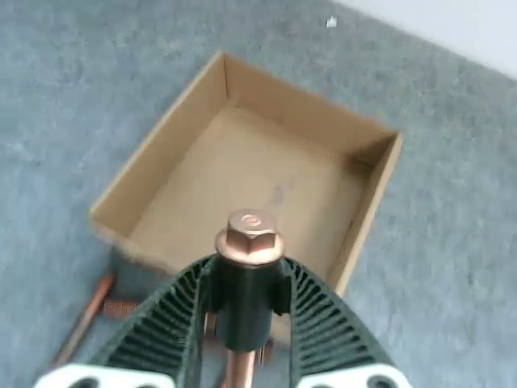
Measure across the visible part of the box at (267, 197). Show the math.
True span ≈ 15.3 cm
Edges: (144, 141), (364, 241)
Span in pixels = √((364 − 144)² + (241 − 141)²) = 242 px
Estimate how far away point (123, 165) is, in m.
0.293
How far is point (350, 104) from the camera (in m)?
0.335
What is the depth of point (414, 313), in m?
0.257
